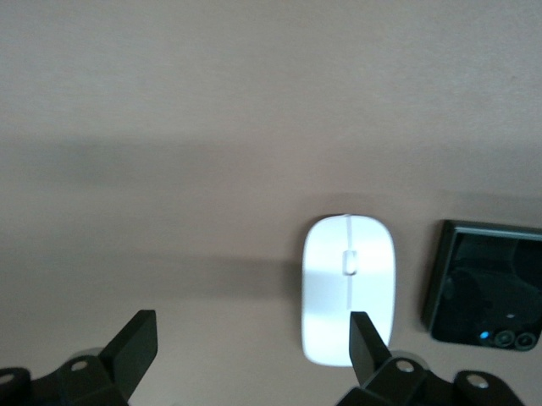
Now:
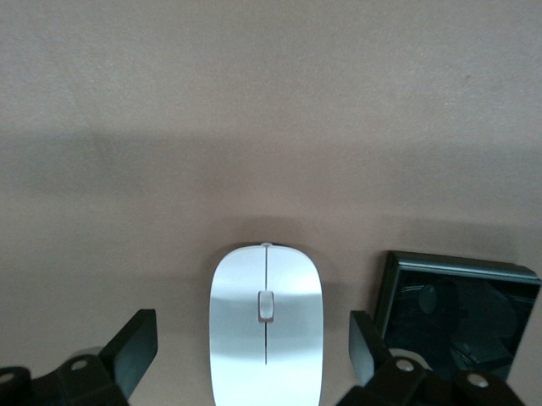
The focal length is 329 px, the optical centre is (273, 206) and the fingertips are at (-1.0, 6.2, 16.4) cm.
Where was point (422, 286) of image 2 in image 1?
[474, 246]
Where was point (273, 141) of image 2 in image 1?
[352, 132]
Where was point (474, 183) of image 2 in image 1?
[517, 163]
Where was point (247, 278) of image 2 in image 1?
[334, 241]
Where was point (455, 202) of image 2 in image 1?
[500, 179]
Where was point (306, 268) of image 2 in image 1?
[380, 233]
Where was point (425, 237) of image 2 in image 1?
[475, 208]
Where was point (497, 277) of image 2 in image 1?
[535, 239]
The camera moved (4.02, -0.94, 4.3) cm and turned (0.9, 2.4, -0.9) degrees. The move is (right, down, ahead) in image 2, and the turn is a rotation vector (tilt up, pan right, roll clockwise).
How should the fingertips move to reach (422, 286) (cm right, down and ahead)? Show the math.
Match in image 1: (474, 246)
Lens distortion: small
With the camera's turn undone = (474, 246) rotated by (-0.9, -2.4, 0.9) degrees = (455, 253)
Shift in x = 455 - 422 = 33 px
Pixels from centre = 455 - 273 = 182 px
Depth = (focal length · move right - pixels from centre · move ahead) / shift = (329 · 4.02 - 182 · 4.3) / 33 = (1322.58 - 782.6) / 33 = 539.98 / 33 = 16.4 cm
Right of the camera = (x - centre x) · depth / focal length = (422 - 273) · 16.4 / 329 = 7.4 cm
Down from the camera = (y - centre y) · depth / focal length = (286 - 206) · 16.4 / 329 = 4.0 cm
From the fingertips = (right, down, depth) - fingertips = (7.4, 4.0, 16.4) - (-1.0, 6.2, 16.4) = (8.4, -2.2, 0.0) cm
Is that point where the fingertips would close? no
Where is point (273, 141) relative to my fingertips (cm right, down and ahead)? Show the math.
Match in image 1: (352, 132)
Lens distortion: small
With the camera's turn undone = (352, 132) rotated by (-0.9, -2.4, 0.9) degrees = (338, 139)
Shift in x = 338 - 273 = 65 px
Pixels from centre = 338 - 273 = 65 px
Depth = (focal length · move right - pixels from centre · move ahead) / shift = (329 · 4.02 - 65 · 4.3) / 65 = (1322.58 - 279.5) / 65 = 1043.08 / 65 = 16.0 cm
Right of the camera = (x - centre x) · depth / focal length = (273 - 273) · 16.0 / 329 = 0.0 cm
Down from the camera = (y - centre y) · depth / focal length = (141 - 206) · 16.0 / 329 = -3.2 cm
From the fingertips = (right, down, depth) - fingertips = (0.0, -3.2, 16.0) - (-1.0, 6.2, 16.4) = (1.0, -9.4, -0.4) cm
Is that point where the fingertips would close? no
